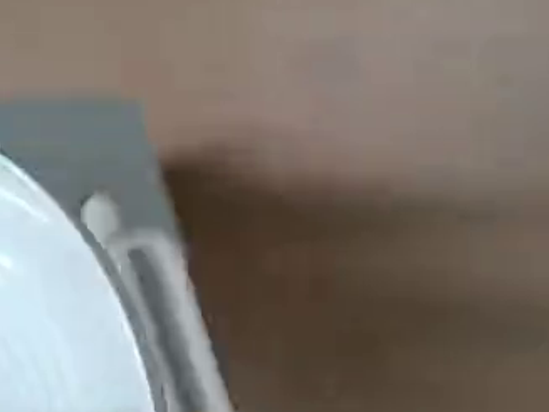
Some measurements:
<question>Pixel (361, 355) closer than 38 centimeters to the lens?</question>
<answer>No.</answer>
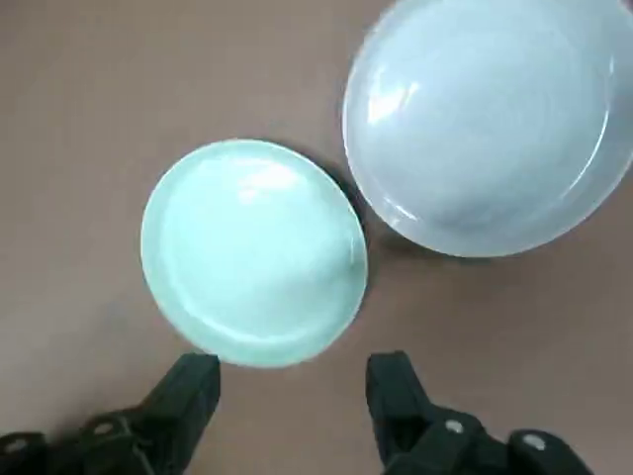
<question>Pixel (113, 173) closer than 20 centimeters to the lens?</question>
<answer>No.</answer>
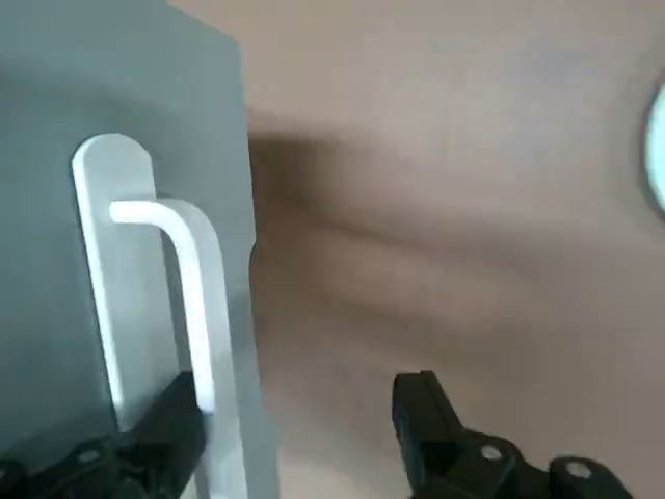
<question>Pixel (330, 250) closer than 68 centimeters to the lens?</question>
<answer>Yes.</answer>
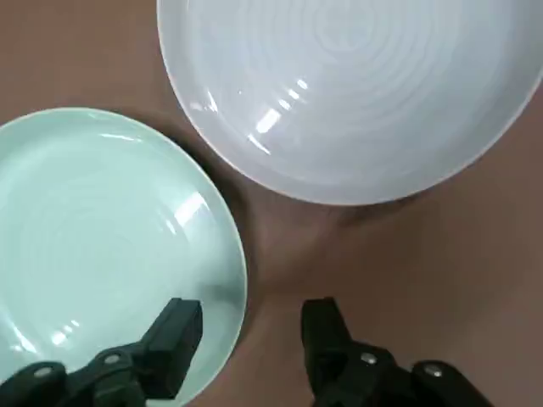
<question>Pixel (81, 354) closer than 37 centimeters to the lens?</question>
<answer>Yes.</answer>
